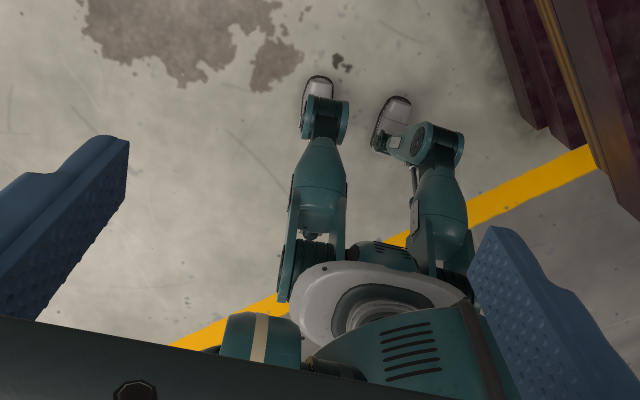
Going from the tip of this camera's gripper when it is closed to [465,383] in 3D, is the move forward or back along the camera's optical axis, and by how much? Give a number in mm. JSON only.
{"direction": "forward", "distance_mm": 297}

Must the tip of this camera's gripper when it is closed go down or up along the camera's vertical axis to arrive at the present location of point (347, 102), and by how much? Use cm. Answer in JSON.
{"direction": "up", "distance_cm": 22.2}

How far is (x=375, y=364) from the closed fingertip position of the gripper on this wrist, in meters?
0.381

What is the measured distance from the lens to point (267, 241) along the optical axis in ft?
6.029

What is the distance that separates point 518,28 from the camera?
4.341 ft

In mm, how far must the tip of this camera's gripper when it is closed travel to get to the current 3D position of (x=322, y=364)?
369

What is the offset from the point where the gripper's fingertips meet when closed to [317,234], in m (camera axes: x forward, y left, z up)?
(0.854, 0.002, -0.067)

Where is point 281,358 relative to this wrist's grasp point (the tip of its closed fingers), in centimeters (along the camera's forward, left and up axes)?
(27.8, 3.1, -13.5)

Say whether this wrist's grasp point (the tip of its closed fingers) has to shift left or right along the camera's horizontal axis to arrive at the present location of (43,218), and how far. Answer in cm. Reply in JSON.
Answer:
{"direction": "left", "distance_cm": 5.3}

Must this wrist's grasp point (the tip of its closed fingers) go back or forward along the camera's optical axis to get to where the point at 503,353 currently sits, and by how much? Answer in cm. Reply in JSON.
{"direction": "back", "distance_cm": 2.2}

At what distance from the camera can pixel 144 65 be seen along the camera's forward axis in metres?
1.534

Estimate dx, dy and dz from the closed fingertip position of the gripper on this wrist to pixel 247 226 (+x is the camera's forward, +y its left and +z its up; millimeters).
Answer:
(1654, 263, -94)

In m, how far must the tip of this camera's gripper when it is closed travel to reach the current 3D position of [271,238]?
1.694

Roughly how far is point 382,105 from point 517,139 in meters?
0.477

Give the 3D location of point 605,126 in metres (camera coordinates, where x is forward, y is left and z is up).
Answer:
(1.014, -0.588, 0.151)

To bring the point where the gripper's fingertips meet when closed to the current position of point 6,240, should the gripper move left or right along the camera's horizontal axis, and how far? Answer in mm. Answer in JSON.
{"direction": "left", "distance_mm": 55}

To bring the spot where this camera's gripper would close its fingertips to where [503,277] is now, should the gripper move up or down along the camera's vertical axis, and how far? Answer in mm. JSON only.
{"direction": "down", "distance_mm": 18}

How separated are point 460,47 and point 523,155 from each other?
446 mm

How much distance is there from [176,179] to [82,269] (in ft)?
1.839

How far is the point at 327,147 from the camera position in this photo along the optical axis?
1.010 metres
